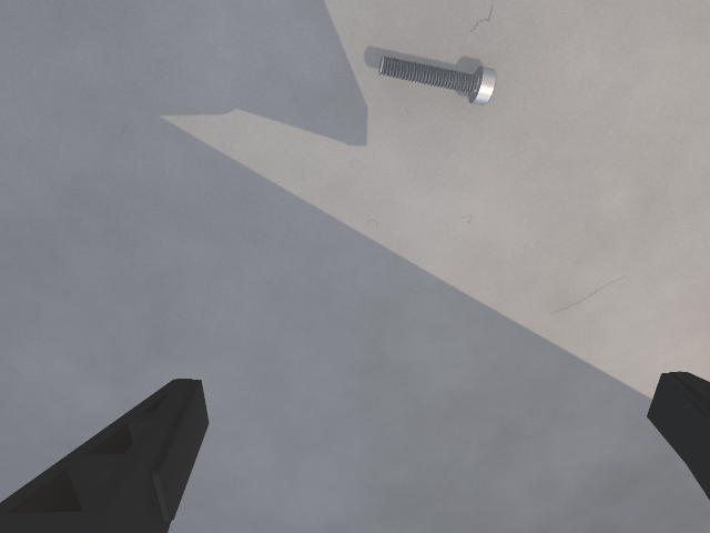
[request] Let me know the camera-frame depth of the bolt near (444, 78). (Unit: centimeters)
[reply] 14.5 centimeters
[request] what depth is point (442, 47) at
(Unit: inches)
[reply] 5.8 inches
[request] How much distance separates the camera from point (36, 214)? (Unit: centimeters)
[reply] 16.7 centimeters
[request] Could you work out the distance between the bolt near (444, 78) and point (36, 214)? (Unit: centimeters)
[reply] 15.1 centimeters
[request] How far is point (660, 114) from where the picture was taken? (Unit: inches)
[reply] 6.3 inches
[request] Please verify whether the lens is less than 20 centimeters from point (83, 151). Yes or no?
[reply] yes
